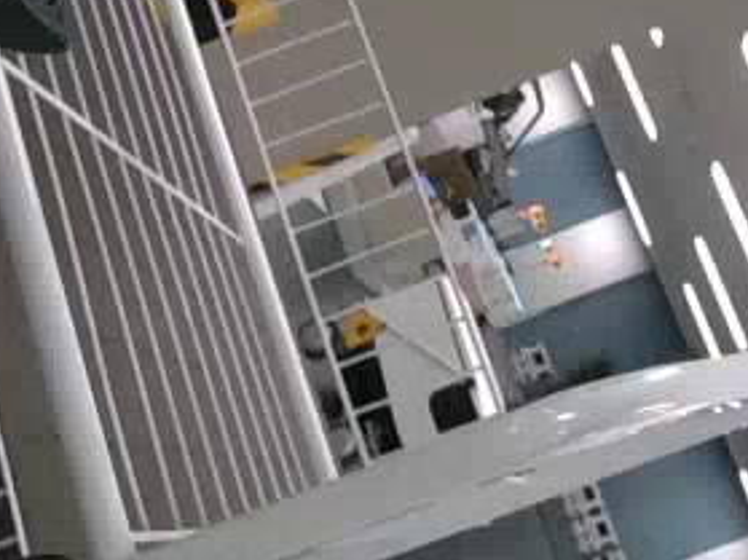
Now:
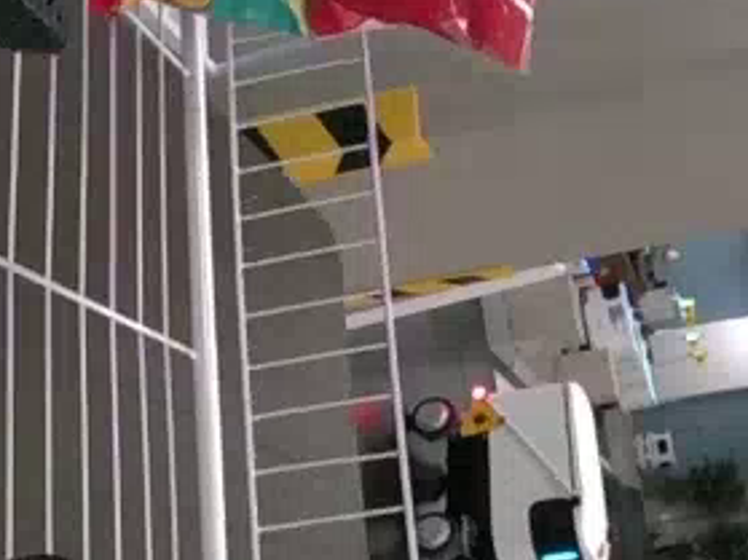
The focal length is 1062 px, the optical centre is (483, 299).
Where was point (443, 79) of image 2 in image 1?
out of view
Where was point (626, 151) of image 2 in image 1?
out of view
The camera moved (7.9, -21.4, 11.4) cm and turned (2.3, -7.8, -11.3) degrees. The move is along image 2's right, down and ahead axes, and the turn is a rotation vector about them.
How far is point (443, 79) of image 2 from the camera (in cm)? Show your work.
In image 1: out of view, so can't triangulate
Depth by eye ≈ 171.0 cm
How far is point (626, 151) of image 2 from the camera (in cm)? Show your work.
In image 1: out of view, so can't triangulate
Depth by eye ≈ 185.3 cm
